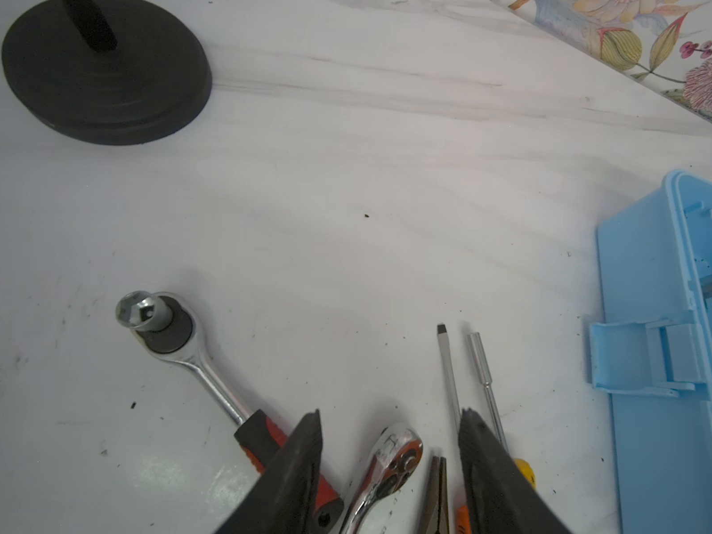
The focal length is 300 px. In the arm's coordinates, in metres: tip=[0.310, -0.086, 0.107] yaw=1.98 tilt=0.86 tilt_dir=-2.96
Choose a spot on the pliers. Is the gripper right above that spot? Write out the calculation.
Pliers: at (436, 503)
Spot straight below the gripper: (347, 409)
Gap right in the image ~ 0.052 m
Gap up in the image ~ -0.046 m
Image right, in the arm's axes = (cos(yaw), sin(yaw)) = (cos(1.98), sin(1.98)) = (-0.398, 0.917)
Image up, in the arm's axes = (-sin(yaw), cos(yaw)) = (-0.917, -0.398)
Move = gap right * image right + gap up * image up = 0.052 * (-0.398, 0.917) + (-0.046) * (-0.917, -0.398) = (0.021, 0.066) m
Target = tip + move = (0.310, -0.086) + (0.021, 0.066) = (0.331, -0.020) m
Length of the move = sqrt(0.021**2 + 0.066**2) = 0.069 m
Lined up (within 0.02 m)? 0.069 >= 0.02, so no
